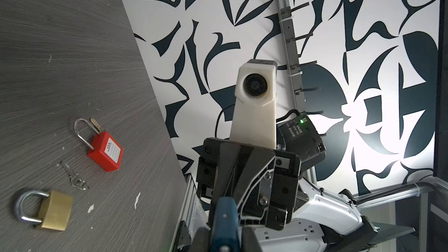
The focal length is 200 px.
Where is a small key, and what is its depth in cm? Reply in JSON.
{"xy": [77, 181], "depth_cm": 24.7}
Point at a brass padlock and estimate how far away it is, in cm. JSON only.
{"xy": [54, 214], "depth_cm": 20.0}
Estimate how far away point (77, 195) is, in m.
0.243
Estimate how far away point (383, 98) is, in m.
0.682
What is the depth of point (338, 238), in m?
0.405
